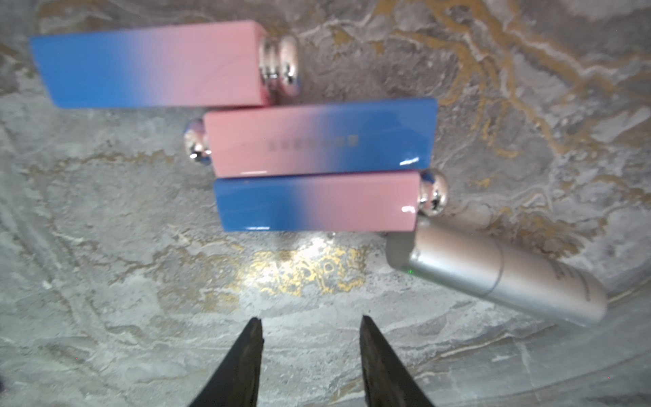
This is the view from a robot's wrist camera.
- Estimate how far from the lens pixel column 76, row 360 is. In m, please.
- 0.162 metres from the camera.
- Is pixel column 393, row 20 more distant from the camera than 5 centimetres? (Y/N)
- Y.
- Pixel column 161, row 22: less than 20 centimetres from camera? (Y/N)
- Y.
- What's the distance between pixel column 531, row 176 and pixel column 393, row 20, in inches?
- Around 3.0 inches.
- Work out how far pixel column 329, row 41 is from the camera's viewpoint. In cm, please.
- I'd say 7.6 centimetres.
